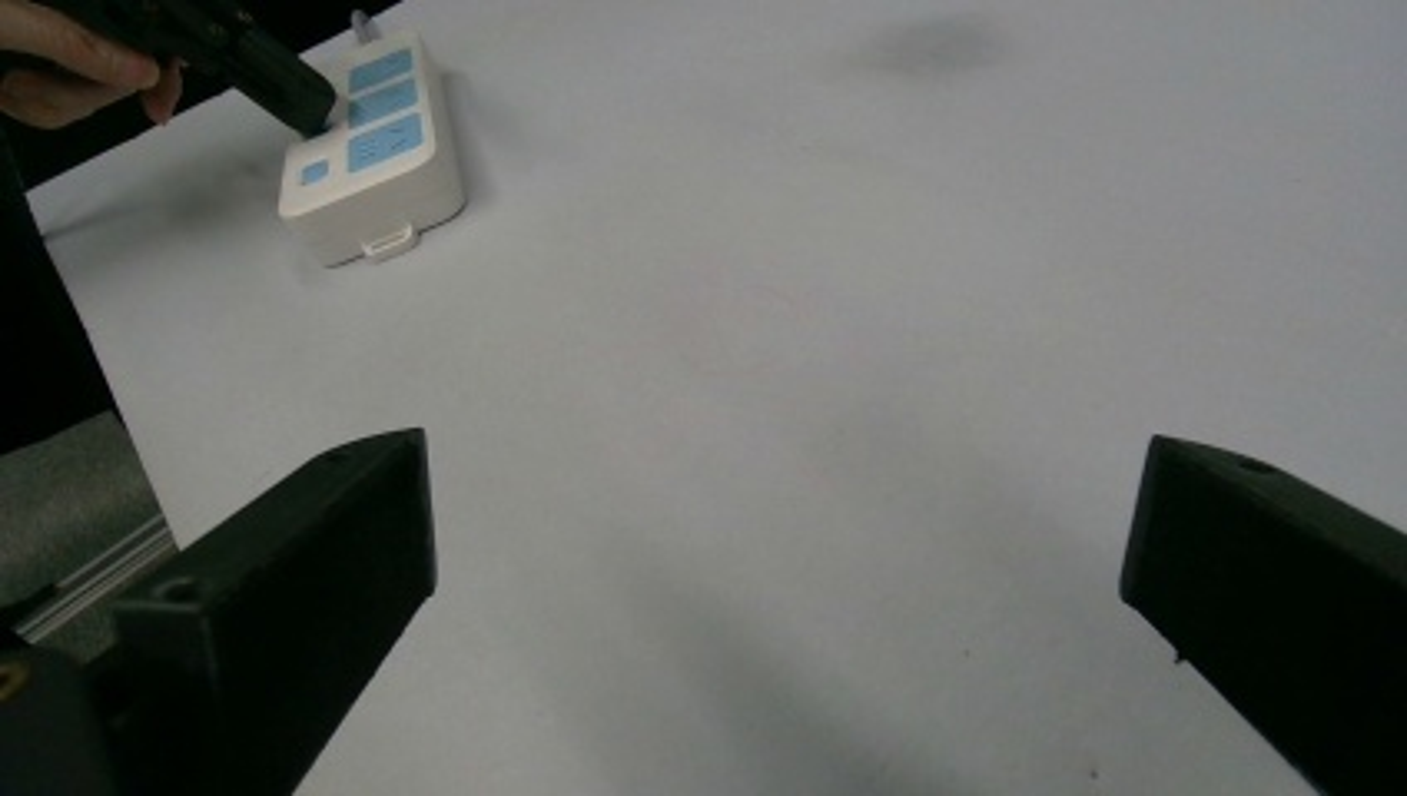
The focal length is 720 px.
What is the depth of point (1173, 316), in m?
0.19
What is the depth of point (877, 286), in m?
0.22
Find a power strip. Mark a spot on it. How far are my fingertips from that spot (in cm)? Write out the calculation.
Where the fingertips would meet: at (759, 439), depth ~ 11.2 cm
Power strip: at (373, 187), depth ~ 28.6 cm
Ahead = object depth - fingertip depth = 28.6 - 11.2 = 17.4 cm
Right of the fingertips ~ -14.0 cm
Down from the fingertips ~ -9.0 cm
Distance = sqrt(ahead**2 + right**2 + down**2) = sqrt(17.4**2 + (-14.0)**2 + (-9.0)**2) = 24.1 cm
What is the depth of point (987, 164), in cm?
24.3
